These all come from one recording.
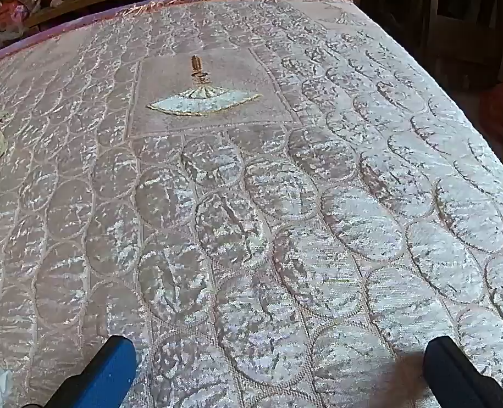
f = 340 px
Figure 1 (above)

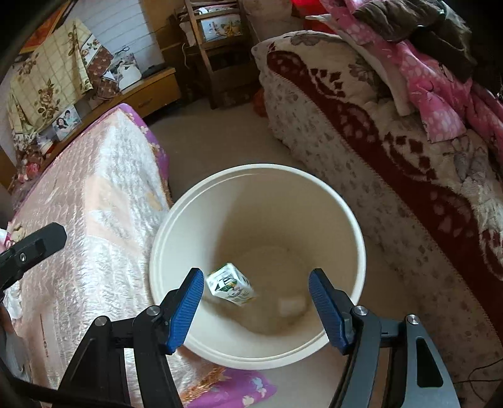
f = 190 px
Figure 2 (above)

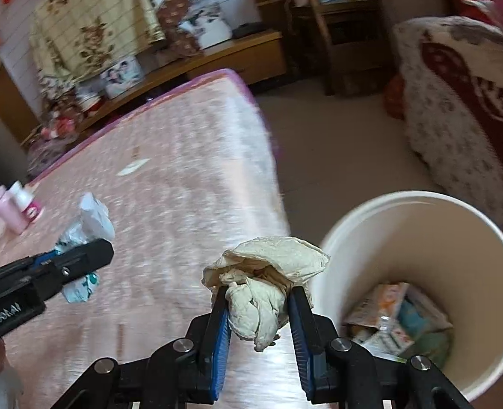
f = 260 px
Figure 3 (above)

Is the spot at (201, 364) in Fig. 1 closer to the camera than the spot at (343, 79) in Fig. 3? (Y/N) Y
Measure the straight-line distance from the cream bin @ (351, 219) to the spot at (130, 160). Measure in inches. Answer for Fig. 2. 18.1
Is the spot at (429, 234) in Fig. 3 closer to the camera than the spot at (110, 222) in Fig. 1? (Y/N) N
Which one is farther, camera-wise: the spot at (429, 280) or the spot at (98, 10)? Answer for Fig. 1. spot at (98, 10)
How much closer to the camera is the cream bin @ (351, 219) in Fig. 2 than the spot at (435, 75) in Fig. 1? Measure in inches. 33.6
